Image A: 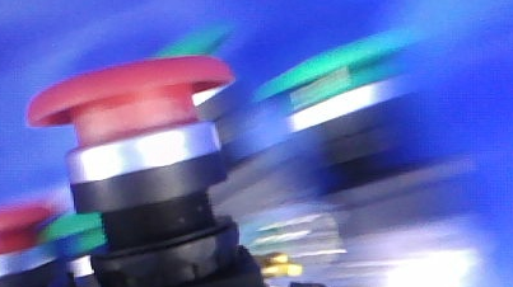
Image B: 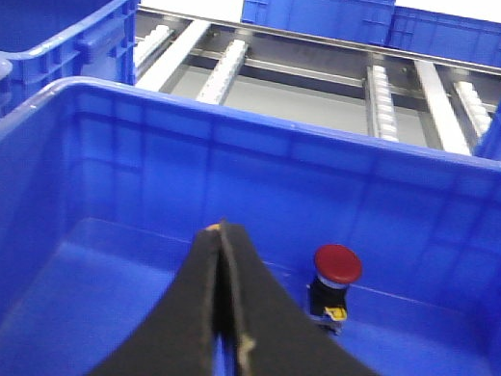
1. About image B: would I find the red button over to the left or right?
right
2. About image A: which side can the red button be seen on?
left
